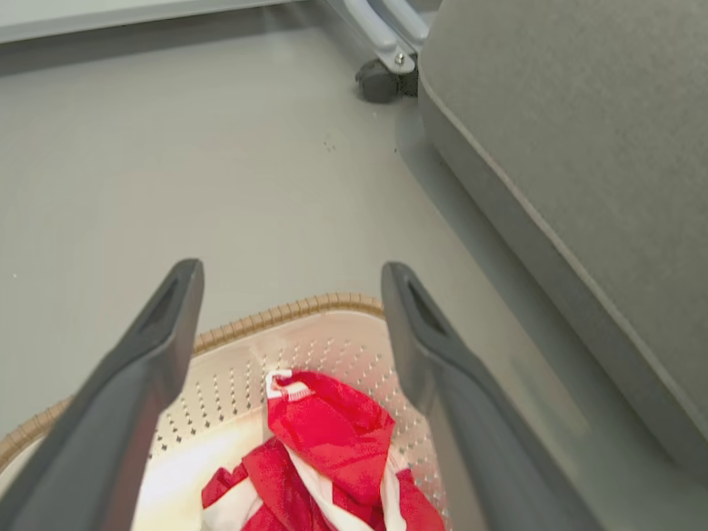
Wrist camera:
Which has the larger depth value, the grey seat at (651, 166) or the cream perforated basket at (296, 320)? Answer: grey seat
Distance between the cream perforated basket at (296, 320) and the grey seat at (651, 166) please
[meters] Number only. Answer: 0.271
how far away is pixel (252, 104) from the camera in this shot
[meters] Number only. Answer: 0.582
